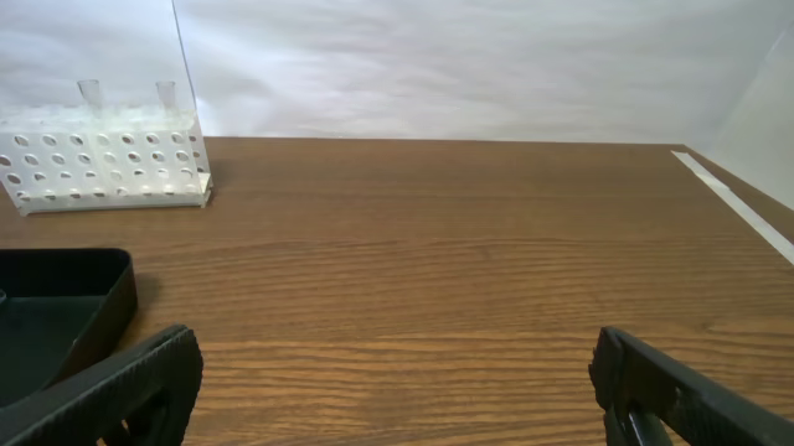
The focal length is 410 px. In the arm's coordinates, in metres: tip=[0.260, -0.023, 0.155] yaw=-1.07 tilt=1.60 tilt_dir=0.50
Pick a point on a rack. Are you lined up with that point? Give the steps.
Rack: pixel (107, 167)
Where the gripper would land if it went straight down: below the picture
Gap right in the picture ≈ -0.301 m
Gap up in the picture ≈ 0.282 m
Picture right, in the arm's axes = (cos(yaw), sin(yaw)) = (cos(-1.07), sin(-1.07)) = (0.480, -0.877)
Picture up, in the arm's axes = (-sin(yaw), cos(yaw)) = (0.877, 0.480)
Move = gap right · picture right + gap up · picture up = -0.301 · (0.480, -0.877) + 0.282 · (0.877, 0.480) = (0.103, 0.399) m
Target = tip + move = (0.260, -0.023) + (0.103, 0.399) = (0.363, 0.376) m
Distance to move = √(0.103² + 0.399²) = 0.412 m
Lined up (within 0.02 m)? 0.412 ≥ 0.02, so no
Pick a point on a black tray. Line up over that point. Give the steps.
Black tray: pixel (62, 309)
Where the gripper would land if it went straight down: below the picture
Gap right in the picture ≈ -0.258 m
Gap up in the picture ≈ 0.141 m
Picture right, in the arm's axes = (cos(yaw), sin(yaw)) = (cos(-1.07), sin(-1.07)) = (0.480, -0.877)
Picture up, in the arm's axes = (-sin(yaw), cos(yaw)) = (0.877, 0.480)
Move = gap right · picture right + gap up · picture up = -0.258 · (0.480, -0.877) + 0.141 · (0.877, 0.480) = (0.000, 0.294) m
Target = tip + move = (0.260, -0.023) + (0.000, 0.294) = (0.260, 0.271) m
Distance to move = √(0.000² + 0.294²) = 0.294 m
Lined up before the move (within 0.02 m)? 0.294 ≥ 0.02, so no
